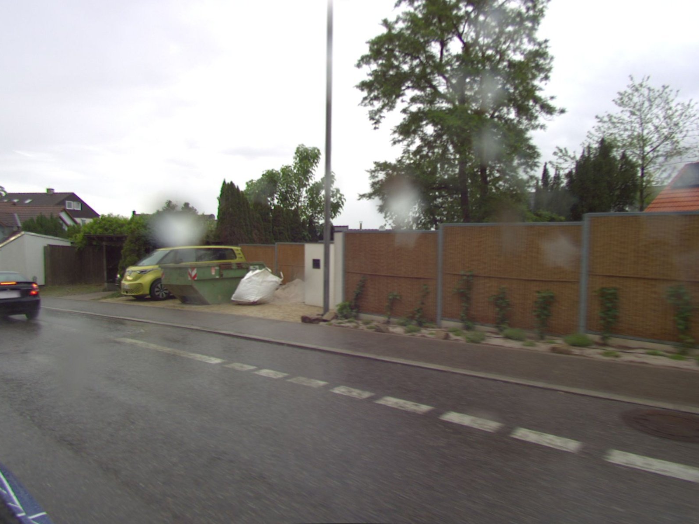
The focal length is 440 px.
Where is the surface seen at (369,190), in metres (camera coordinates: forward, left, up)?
(17.04, -0.79, 2.72)

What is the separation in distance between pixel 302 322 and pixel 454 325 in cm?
315

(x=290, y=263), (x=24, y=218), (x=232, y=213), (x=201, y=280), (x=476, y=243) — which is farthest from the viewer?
(x=24, y=218)

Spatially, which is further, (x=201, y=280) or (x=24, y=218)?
(x=24, y=218)

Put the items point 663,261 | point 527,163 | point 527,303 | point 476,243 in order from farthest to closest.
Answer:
point 527,163
point 476,243
point 527,303
point 663,261

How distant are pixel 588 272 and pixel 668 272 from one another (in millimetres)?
982

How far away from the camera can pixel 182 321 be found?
32.6ft

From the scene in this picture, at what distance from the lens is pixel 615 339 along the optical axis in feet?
21.2

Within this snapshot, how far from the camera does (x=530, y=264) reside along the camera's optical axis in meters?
7.25

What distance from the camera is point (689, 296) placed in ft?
19.2

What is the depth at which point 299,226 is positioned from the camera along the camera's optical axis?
1112 inches

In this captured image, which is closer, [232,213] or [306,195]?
[232,213]

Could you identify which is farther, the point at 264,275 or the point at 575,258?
the point at 264,275

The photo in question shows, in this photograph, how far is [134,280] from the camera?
14.8 meters

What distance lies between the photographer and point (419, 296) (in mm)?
8694

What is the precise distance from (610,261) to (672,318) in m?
1.05

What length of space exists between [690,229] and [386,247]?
5025mm

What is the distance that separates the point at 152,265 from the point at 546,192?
20663 millimetres

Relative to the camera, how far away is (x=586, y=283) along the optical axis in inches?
264

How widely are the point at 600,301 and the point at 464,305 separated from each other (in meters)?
2.22

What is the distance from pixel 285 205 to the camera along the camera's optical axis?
93.0 ft

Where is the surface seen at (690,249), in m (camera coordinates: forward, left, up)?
(5.88, -4.58, 0.16)

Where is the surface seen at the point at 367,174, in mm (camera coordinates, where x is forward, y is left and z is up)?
(16957, -692, 3338)
